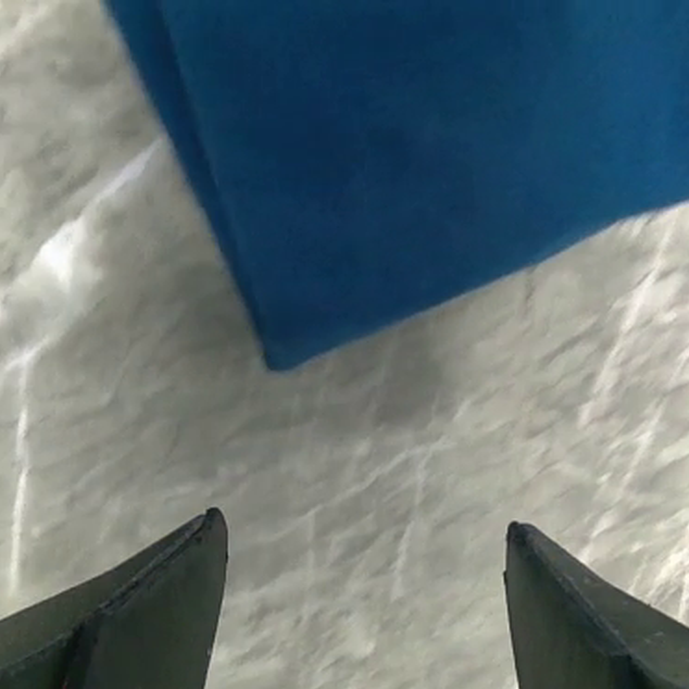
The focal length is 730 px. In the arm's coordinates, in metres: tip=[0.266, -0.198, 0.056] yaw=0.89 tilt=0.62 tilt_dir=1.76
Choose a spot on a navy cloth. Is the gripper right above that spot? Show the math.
Navy cloth: pixel (386, 156)
Where the gripper would land: (297, 448)
Offset right in the image ≈ 0.022 m
Offset up in the image ≈ 0.071 m
Image right, in the arm's axes = (cos(yaw), sin(yaw)) = (cos(0.89), sin(0.89)) = (0.629, 0.777)
Image up, in the arm's axes = (-sin(yaw), cos(yaw)) = (-0.777, 0.629)
Move = offset right × image right + offset up × image up = 0.022 × (0.629, 0.777) + 0.071 × (-0.777, 0.629) = (-0.041, 0.062) m
Goal = tip + move = (0.266, -0.198) + (-0.041, 0.062) = (0.225, -0.136) m
Distance to move = √((-0.041)² + 0.062²) = 0.074 m
Lined up (within 0.02 m)? 0.074 ≥ 0.02, so no
